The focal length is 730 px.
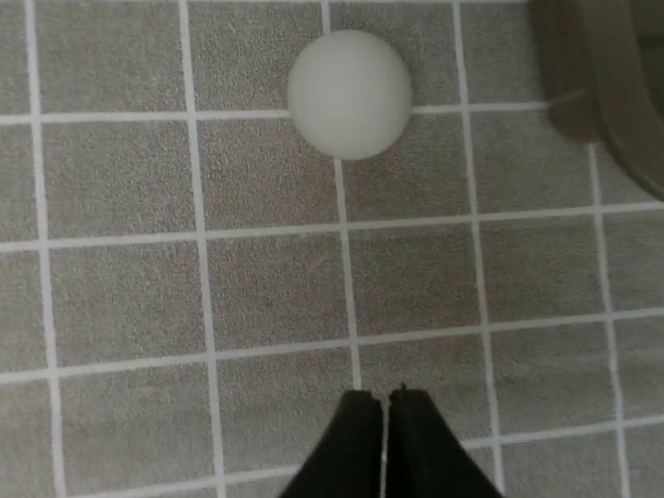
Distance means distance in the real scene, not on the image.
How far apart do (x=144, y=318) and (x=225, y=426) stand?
4.4cm

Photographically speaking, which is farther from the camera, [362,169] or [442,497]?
[362,169]

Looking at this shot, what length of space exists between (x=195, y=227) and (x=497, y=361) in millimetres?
114

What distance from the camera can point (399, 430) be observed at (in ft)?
0.33

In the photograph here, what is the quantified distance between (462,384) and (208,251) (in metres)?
0.10

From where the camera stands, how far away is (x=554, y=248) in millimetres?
260

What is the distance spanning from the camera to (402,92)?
226mm

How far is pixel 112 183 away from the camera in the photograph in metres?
0.24

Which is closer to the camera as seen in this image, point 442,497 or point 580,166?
point 442,497

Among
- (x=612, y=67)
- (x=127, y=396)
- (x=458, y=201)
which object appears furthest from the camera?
(x=458, y=201)

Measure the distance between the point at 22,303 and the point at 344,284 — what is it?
10.1 centimetres

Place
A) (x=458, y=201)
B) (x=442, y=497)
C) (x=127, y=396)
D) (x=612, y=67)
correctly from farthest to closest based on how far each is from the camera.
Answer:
(x=458, y=201)
(x=127, y=396)
(x=612, y=67)
(x=442, y=497)

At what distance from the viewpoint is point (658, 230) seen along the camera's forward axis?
0.27 metres

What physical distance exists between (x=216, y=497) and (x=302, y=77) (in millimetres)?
136

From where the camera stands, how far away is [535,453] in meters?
0.25

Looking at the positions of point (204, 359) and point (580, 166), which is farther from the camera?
point (580, 166)

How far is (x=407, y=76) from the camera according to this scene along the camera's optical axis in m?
0.23

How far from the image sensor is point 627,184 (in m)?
0.27

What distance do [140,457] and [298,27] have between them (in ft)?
0.50

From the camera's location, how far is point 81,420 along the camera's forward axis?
9.13 inches

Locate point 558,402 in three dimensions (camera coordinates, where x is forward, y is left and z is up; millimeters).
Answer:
(256, -81, -55)

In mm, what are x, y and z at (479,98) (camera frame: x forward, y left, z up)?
(261, -53, 54)

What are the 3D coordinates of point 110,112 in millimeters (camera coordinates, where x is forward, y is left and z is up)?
(241, 71, 44)
